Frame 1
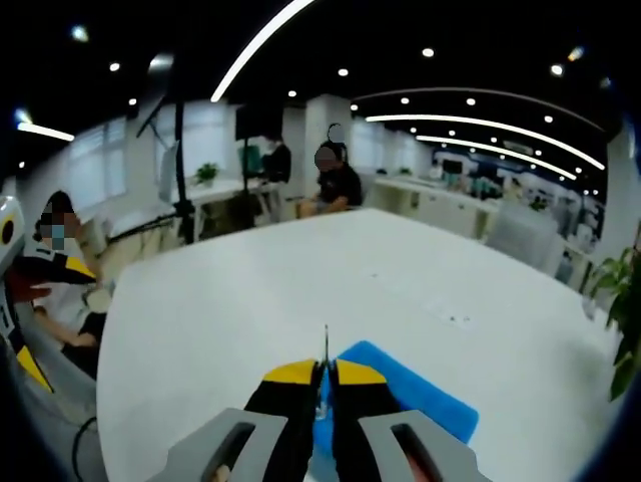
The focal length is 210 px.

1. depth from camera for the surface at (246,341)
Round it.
0.3 m.
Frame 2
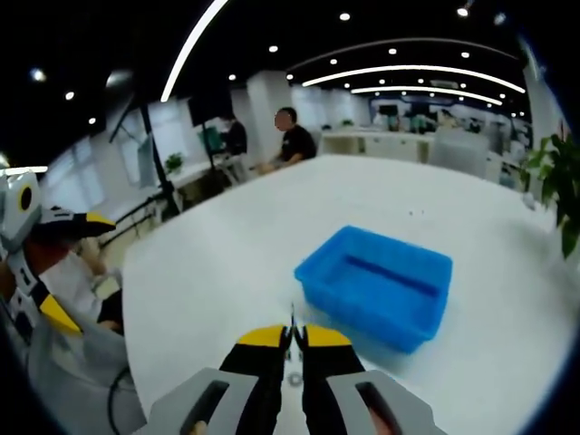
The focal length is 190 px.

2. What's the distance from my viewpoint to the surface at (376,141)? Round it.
2.2 m.
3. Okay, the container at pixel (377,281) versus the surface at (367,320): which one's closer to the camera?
The surface at (367,320).
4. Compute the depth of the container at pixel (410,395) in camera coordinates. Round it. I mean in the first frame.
0.2 m.
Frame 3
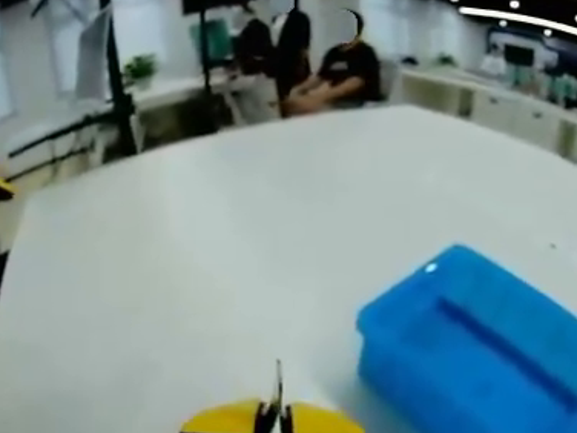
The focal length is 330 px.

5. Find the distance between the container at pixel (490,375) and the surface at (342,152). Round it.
0.5 m.
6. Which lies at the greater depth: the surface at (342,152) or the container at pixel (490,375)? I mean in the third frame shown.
The surface at (342,152).
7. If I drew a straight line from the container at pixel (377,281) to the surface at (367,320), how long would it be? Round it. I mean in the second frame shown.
0.1 m.
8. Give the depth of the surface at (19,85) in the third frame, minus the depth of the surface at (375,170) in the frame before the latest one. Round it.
2.0 m.
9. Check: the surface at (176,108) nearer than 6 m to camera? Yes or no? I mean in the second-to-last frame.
Yes.
